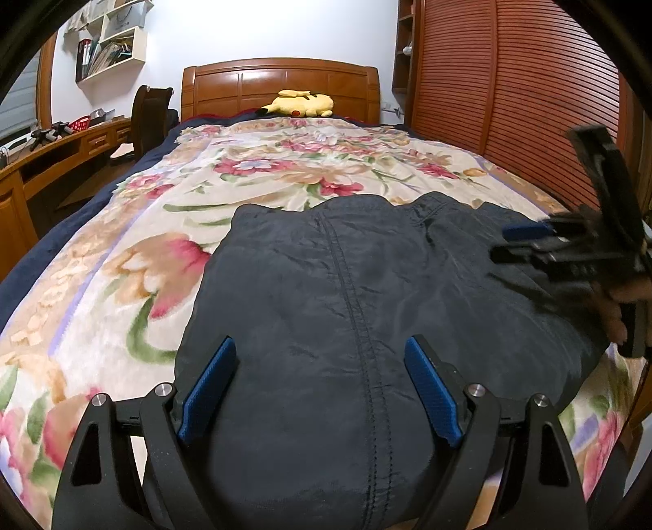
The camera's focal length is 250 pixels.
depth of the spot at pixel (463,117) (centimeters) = 95
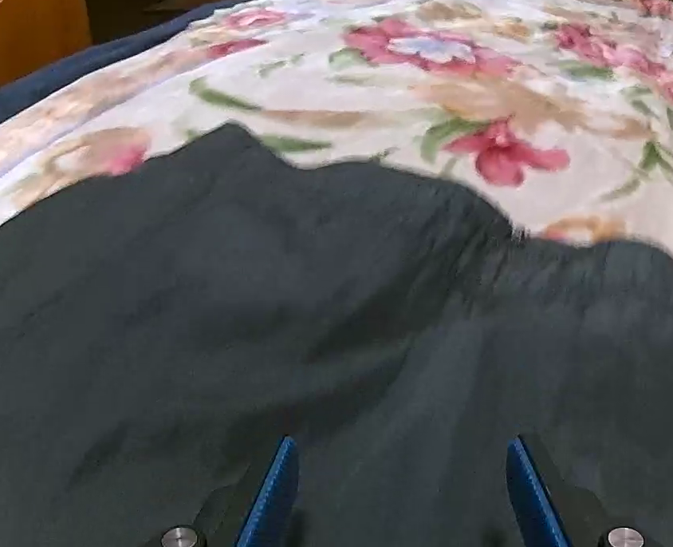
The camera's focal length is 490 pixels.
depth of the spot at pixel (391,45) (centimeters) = 54
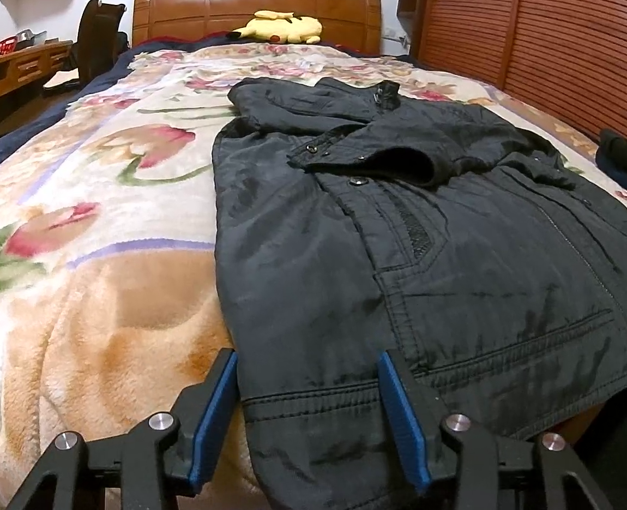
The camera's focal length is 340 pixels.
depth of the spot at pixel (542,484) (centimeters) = 5
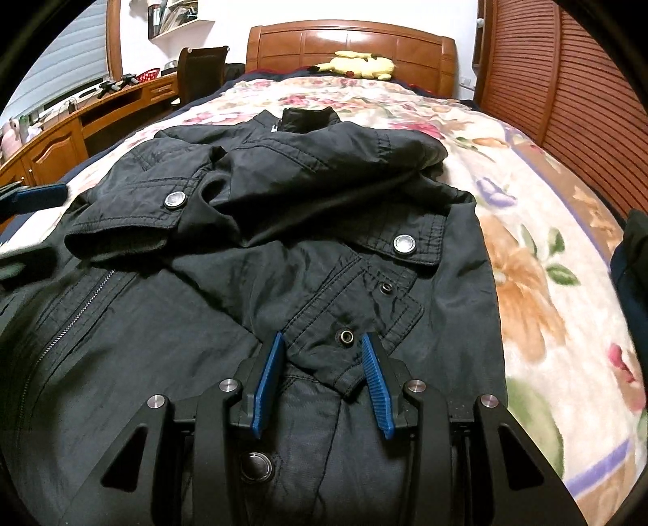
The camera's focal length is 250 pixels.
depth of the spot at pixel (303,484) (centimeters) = 8
